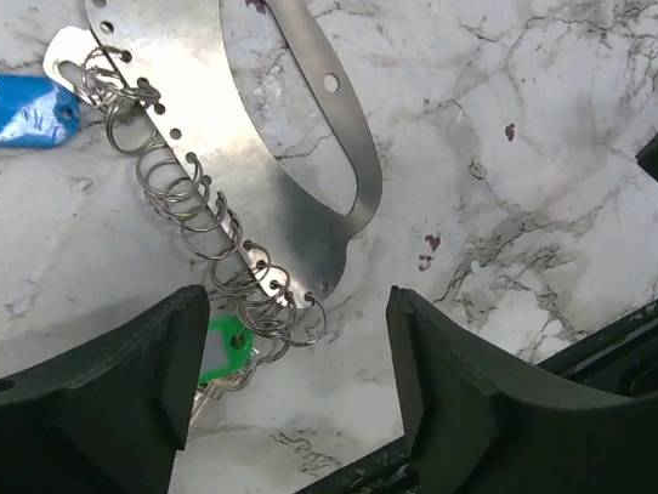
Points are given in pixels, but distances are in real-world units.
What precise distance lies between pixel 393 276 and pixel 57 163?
14.9 cm

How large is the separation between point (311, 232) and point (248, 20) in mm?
89

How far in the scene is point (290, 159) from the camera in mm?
198

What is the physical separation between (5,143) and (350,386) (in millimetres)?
168

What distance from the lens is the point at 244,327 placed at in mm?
192

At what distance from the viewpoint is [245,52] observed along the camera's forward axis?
0.185 metres

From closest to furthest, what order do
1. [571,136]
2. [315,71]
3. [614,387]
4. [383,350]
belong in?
1. [315,71]
2. [383,350]
3. [571,136]
4. [614,387]

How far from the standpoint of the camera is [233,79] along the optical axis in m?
0.183

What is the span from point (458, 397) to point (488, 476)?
0.015 metres

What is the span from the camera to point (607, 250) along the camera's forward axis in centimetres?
31.7

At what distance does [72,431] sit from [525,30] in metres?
0.282

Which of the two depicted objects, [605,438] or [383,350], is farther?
[383,350]

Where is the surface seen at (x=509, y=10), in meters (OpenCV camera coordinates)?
(0.096, -0.127, 0.253)

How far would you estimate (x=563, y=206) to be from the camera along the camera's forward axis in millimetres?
290

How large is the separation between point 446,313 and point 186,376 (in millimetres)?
160

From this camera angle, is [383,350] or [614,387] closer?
[383,350]

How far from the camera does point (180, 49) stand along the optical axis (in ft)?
0.561

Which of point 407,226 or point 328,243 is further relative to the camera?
point 407,226

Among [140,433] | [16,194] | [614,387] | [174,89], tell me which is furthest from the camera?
[614,387]

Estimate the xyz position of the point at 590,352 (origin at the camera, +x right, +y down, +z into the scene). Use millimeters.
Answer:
(175, 70, 320)

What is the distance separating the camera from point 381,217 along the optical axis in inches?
8.80

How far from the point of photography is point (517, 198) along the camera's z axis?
26.9 centimetres

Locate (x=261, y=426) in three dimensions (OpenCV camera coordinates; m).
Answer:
(-0.029, 0.076, 0.203)
